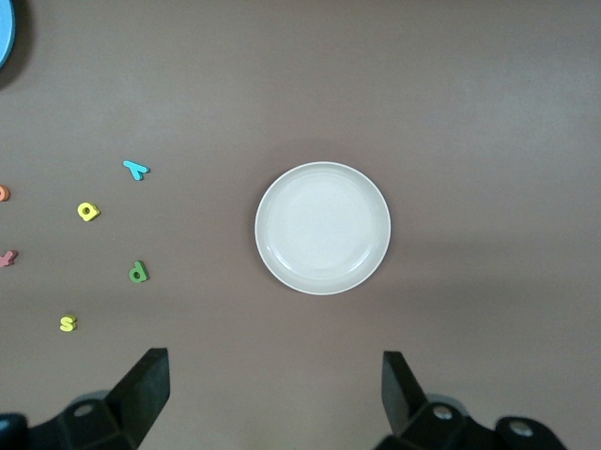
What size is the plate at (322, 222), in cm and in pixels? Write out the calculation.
True size ≈ 19.7 cm
Edge pixels: (255, 228), (390, 228)
Size in the image = 390 − 255 = 135 px
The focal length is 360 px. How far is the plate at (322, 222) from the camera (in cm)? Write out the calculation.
Distance from the camera = focal length × true size / size in the image = 360 × 19.7 / 135 = 52.5 cm
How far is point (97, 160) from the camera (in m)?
0.535
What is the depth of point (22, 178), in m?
0.539
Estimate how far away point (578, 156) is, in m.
0.538
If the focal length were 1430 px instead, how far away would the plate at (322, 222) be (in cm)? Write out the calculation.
Distance from the camera = focal length × true size / size in the image = 1430 × 19.7 / 135 = 208.7 cm
